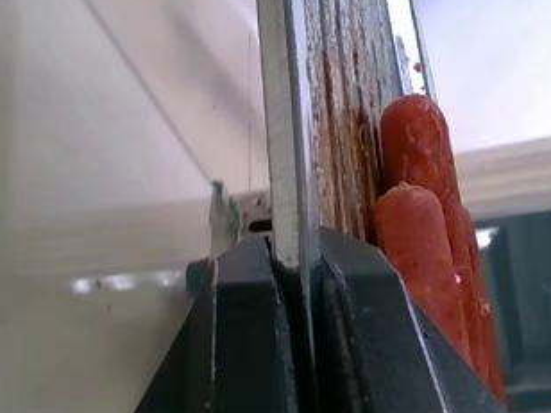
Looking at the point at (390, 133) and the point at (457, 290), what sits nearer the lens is the point at (457, 290).
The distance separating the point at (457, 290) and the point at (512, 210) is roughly 15.2 centimeters.
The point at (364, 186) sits 13.5 centimeters from the camera.
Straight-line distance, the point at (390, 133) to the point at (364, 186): 2.1 centimeters.
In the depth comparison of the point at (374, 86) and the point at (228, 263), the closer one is the point at (228, 263).
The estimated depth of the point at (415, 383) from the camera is 6.3 centimeters.
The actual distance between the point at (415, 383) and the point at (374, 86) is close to 11.2 centimeters.
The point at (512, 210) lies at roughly 26.7 centimeters from the camera.
